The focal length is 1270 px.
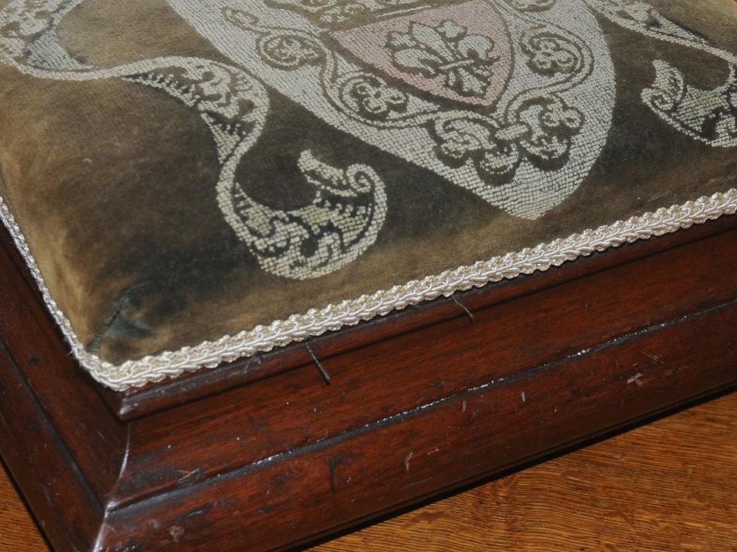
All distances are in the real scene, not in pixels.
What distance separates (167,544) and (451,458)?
185mm

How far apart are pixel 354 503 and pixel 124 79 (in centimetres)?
29

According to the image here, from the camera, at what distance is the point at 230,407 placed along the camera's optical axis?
2.39 feet

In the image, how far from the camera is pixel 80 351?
0.69 metres

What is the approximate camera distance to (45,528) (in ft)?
2.38

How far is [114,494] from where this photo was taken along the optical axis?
0.69 metres

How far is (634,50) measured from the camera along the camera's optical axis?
2.72 ft

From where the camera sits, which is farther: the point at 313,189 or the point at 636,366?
the point at 636,366

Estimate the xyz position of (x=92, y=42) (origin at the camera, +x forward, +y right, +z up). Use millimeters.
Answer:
(786, -172, 146)

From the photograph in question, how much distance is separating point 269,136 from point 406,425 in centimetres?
19

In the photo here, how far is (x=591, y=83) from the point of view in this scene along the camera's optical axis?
80 cm

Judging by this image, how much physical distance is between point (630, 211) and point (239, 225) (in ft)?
0.85

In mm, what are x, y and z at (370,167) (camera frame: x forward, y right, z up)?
(719, 1, 62)

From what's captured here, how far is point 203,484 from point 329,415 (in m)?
0.09

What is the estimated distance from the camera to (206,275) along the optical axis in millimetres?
662

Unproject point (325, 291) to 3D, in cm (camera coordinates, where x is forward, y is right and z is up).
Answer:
(71, -2, -1)

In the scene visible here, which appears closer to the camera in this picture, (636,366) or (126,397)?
(126,397)

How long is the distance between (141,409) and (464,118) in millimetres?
257

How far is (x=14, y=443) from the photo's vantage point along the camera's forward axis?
76 centimetres

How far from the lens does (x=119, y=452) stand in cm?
71
